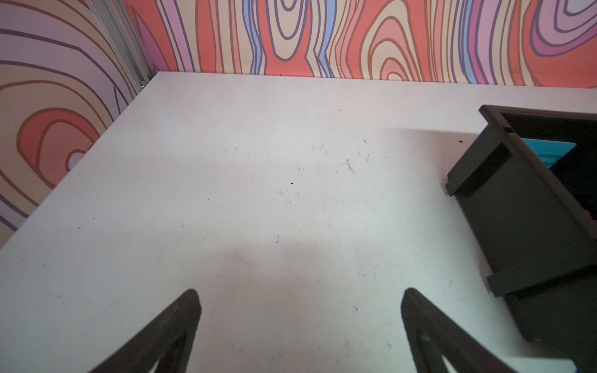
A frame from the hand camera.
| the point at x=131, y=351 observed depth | 61mm. |
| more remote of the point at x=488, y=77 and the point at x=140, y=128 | The point at x=488, y=77. |
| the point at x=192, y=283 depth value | 164mm. |
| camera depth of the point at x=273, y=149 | 260mm. |
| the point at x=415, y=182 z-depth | 234mm. |
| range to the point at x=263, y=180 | 229mm. |
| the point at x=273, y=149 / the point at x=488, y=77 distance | 469mm. |
